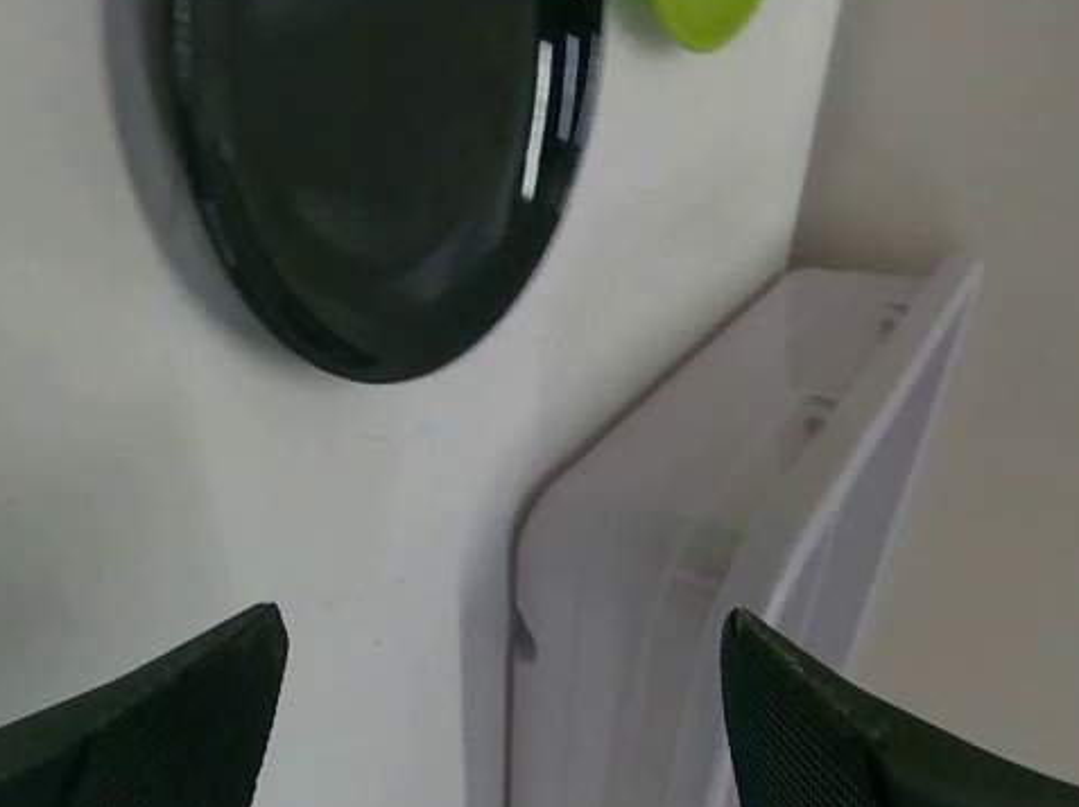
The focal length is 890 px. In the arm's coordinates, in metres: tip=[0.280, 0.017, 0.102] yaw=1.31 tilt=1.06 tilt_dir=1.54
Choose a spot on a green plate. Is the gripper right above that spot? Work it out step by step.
Green plate: at (704, 3)
Where the gripper would land: (124, 457)
Gap right in the image: about 0.251 m
Gap up in the image: about 0.052 m
Image right, in the arm's axes = (cos(yaw), sin(yaw)) = (cos(1.31), sin(1.31)) = (0.258, 0.966)
Image up, in the arm's axes = (-sin(yaw), cos(yaw)) = (-0.966, 0.258)
Move = gap right * image right + gap up * image up = 0.251 * (0.258, 0.966) + 0.052 * (-0.966, 0.258) = (0.015, 0.256) m
Target = tip + move = (0.280, 0.017) + (0.015, 0.256) = (0.295, 0.273) m
Length of the move = sqrt(0.015^2 + 0.256^2) = 0.256 m
Lined up (within 0.02 m)? 0.256 >= 0.02, so no
